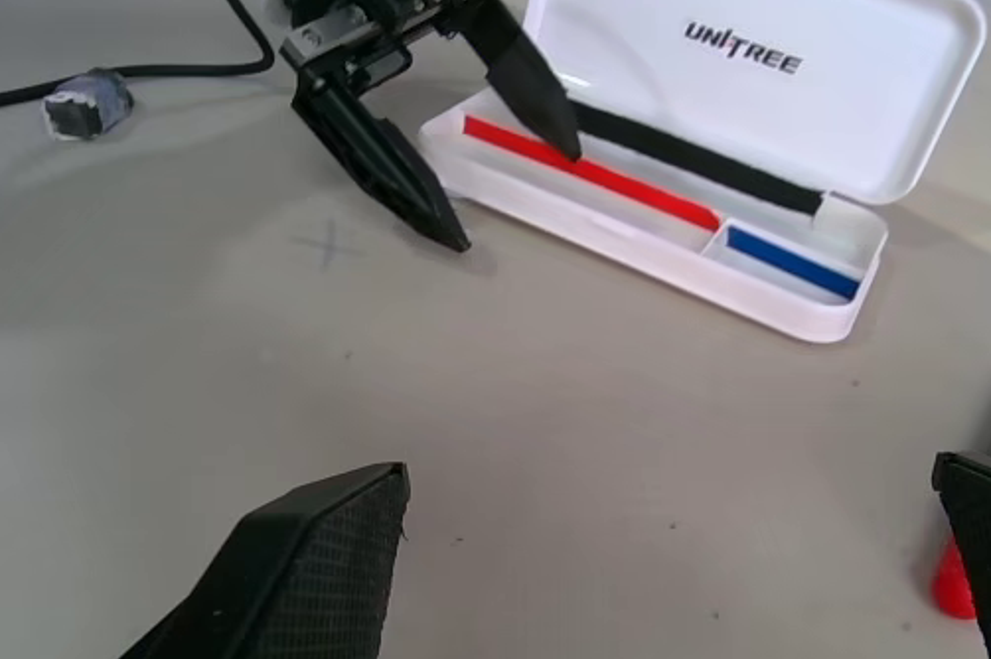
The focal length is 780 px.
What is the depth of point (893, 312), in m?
0.314
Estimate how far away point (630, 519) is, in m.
0.227
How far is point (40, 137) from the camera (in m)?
0.311
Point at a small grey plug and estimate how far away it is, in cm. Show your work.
Pixel: (83, 103)
Endpoints: (47, 125), (125, 86)
Size in pixels = sqrt((125 - 47)^2 + (125 - 86)^2) = 87 px
Actual size ≈ 3.4 cm
Distance from the camera = focal length * actual size / size in pixels = 780 * 3.4 / 87 = 30.5 cm
